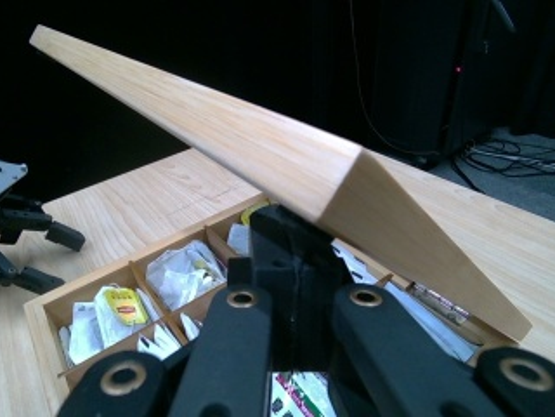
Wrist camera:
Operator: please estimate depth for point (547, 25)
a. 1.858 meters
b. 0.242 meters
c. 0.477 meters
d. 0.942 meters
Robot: a.
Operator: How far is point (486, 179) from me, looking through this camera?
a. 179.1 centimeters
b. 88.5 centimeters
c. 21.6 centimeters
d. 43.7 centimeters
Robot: a.
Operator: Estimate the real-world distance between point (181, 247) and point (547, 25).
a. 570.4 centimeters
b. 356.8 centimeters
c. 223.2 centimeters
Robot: c.
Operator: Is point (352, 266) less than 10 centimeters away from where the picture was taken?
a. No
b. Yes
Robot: a.
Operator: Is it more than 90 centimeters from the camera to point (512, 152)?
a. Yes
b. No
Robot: a.
